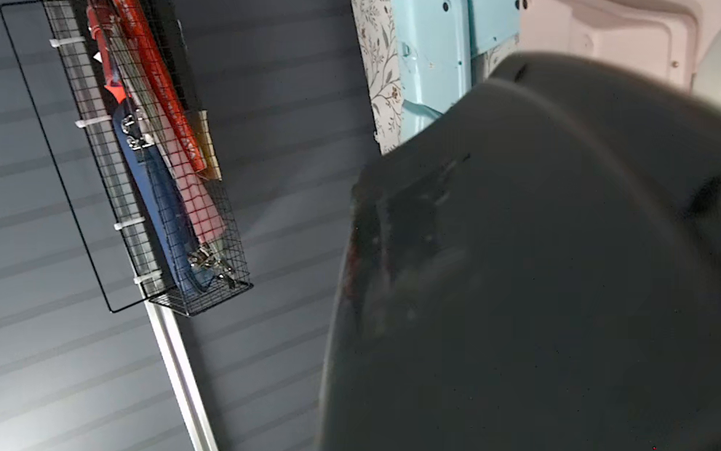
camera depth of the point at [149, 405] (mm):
747
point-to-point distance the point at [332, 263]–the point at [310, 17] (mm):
350
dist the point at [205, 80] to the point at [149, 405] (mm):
453
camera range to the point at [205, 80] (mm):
714
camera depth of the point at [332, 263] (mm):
809
